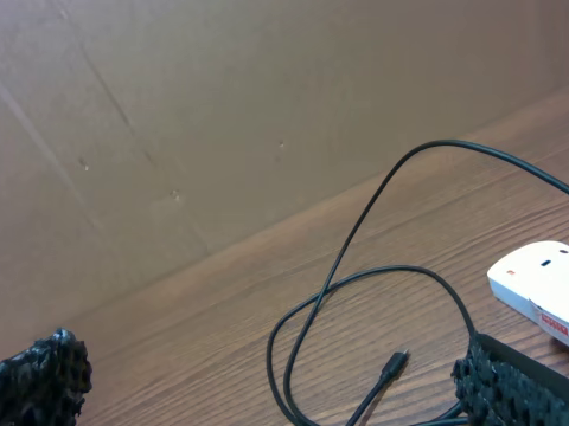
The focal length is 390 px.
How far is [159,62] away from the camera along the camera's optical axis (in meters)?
0.555

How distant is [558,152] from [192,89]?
49.1 cm

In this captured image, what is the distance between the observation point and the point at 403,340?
12.92 inches

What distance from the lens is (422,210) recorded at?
48.5 cm

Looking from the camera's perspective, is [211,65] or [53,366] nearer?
[53,366]

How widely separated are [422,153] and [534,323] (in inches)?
15.13

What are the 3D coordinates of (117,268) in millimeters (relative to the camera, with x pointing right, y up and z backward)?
(-292, -97, -669)

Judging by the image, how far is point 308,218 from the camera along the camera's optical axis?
24.12 inches

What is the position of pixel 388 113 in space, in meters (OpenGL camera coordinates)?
(0.162, 0.156, -0.601)

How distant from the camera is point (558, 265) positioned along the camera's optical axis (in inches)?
11.33

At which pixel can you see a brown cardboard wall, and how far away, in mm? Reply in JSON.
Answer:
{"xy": [200, 107], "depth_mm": 582}

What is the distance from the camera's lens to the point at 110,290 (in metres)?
0.683

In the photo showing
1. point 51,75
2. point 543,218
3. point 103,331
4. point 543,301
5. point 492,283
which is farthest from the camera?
point 103,331

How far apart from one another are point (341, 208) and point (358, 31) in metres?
0.260

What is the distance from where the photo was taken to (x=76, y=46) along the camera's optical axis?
54.1 centimetres

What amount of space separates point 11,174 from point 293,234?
457mm

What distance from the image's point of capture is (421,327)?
33.2 centimetres

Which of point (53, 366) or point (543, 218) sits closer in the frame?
point (53, 366)
